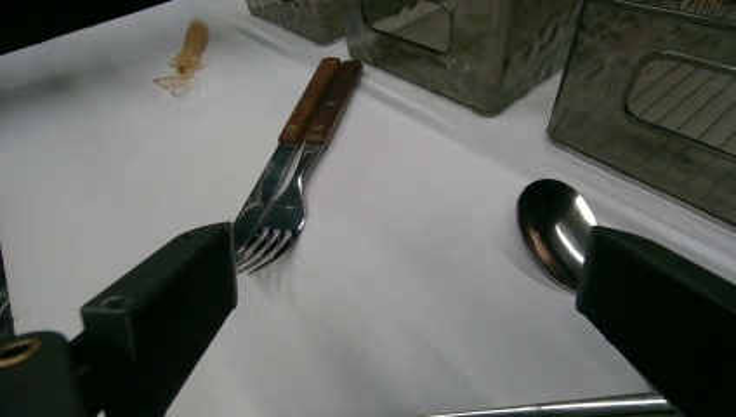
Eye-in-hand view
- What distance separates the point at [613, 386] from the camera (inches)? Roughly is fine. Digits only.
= 5
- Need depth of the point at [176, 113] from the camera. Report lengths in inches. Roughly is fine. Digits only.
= 12
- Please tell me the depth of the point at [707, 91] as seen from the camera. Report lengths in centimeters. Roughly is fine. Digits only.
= 22
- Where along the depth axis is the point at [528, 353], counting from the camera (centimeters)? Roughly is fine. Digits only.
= 14
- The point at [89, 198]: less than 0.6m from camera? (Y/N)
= Y.
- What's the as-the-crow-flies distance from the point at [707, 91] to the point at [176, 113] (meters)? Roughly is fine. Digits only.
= 0.36
